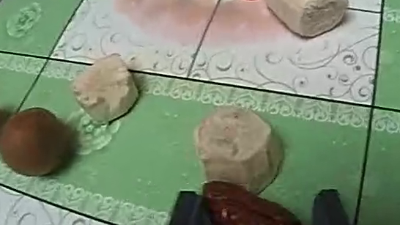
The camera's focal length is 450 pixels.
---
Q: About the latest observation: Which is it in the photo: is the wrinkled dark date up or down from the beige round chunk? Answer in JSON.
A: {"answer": "down"}
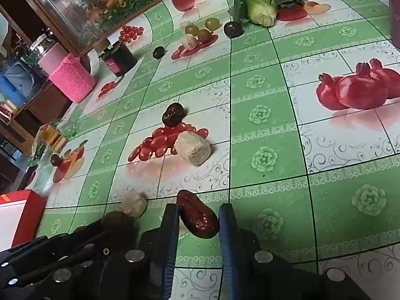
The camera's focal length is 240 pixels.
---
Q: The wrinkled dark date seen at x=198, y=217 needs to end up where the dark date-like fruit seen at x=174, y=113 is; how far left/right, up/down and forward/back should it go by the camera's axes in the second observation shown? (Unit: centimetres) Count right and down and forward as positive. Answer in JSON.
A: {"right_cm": -2.4, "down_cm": -7.4, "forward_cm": 12.1}
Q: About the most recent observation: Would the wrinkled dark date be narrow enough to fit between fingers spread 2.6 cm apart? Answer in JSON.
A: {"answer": true}
